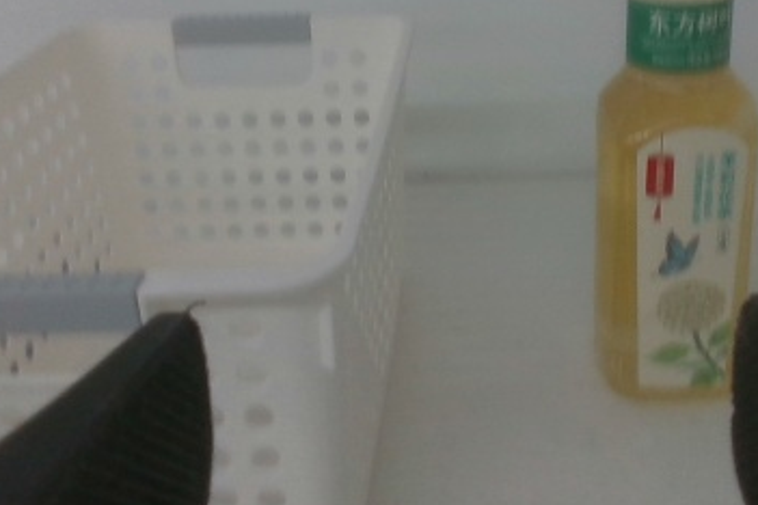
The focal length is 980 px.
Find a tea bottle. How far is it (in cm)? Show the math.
Position in the image: (679, 167)
Edge pixels: (599, 160), (756, 160)
Span in pixels = 756 − 599 = 157 px
Physical span ≈ 6.1 cm
Distance from the camera = focal length × physical span / span in pixels = 980 × 6.1 / 157 = 38.1 cm
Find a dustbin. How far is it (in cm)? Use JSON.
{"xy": [93, 253], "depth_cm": 52.1}
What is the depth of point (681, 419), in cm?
42.6
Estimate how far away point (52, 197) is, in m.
0.478
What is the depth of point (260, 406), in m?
0.301
